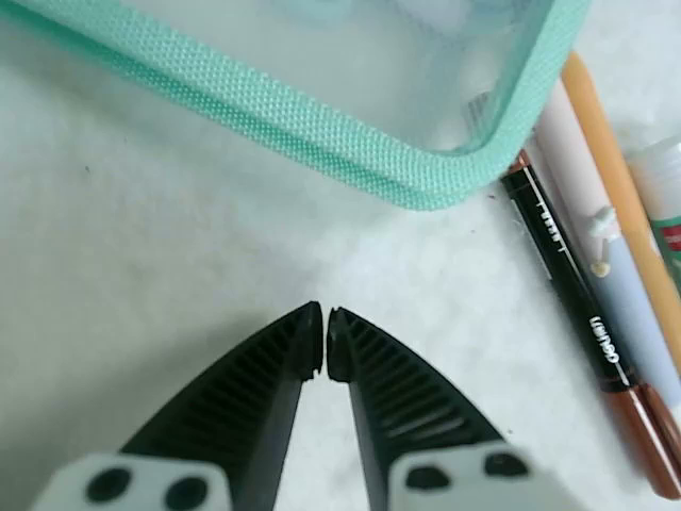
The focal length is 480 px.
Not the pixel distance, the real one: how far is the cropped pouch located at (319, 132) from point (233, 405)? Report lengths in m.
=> 0.065 metres
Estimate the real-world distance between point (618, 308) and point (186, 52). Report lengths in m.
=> 0.141 metres
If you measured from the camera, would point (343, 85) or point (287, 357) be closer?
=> point (287, 357)
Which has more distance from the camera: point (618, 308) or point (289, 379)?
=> point (618, 308)
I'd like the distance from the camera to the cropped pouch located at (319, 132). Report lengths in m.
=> 0.116 metres
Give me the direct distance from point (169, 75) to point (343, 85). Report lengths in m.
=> 0.053 metres
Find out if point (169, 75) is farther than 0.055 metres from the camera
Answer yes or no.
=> yes
